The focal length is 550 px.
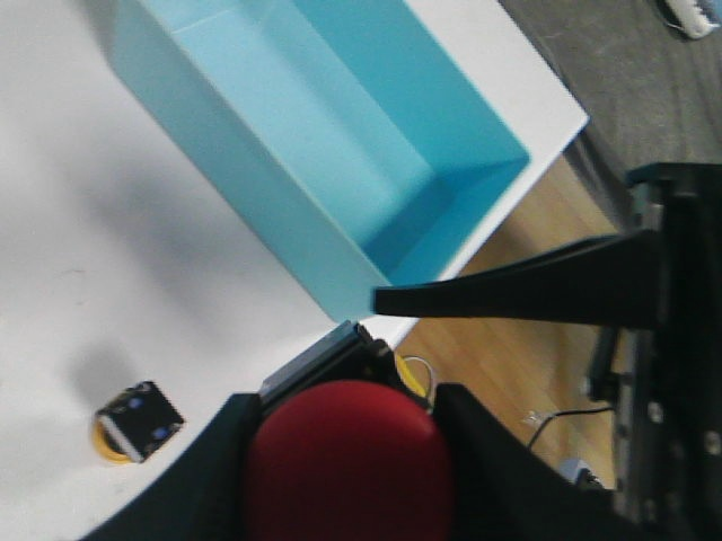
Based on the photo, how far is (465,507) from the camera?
8.3 centimetres

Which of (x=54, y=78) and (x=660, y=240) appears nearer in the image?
(x=660, y=240)

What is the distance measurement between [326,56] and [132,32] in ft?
0.690

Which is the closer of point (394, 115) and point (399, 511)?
point (399, 511)

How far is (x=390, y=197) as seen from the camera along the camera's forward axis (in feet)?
1.831

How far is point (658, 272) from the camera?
0.139 metres

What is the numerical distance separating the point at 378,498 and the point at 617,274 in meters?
0.090

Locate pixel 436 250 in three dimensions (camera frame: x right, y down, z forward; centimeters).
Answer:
(6.6, 0.5, 49.0)

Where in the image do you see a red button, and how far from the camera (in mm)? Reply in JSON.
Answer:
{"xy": [348, 457], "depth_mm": 87}

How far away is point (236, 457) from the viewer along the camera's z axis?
0.278ft

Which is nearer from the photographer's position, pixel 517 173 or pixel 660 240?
pixel 660 240

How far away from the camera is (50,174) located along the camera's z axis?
0.402 m

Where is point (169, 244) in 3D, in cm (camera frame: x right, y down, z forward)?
(-14.8, -0.1, 42.9)

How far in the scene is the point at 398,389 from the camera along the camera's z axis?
0.422 feet

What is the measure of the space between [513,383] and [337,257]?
135.5 centimetres

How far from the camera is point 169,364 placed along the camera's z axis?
399mm

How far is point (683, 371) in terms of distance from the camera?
0.151 metres

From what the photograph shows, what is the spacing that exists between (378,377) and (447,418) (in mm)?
34
